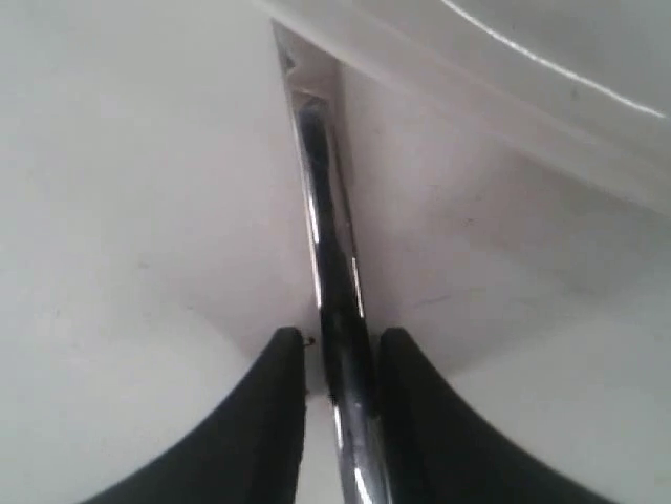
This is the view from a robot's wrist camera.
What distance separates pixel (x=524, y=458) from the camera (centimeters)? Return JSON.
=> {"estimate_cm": 7.0}
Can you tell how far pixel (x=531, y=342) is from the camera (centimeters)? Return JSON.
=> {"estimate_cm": 12.5}
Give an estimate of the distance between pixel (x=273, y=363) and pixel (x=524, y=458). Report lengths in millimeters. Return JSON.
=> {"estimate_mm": 46}
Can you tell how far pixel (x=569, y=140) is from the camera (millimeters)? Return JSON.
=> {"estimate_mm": 120}
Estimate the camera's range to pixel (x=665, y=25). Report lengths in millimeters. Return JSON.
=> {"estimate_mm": 119}
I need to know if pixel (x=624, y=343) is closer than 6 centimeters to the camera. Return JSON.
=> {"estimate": false}
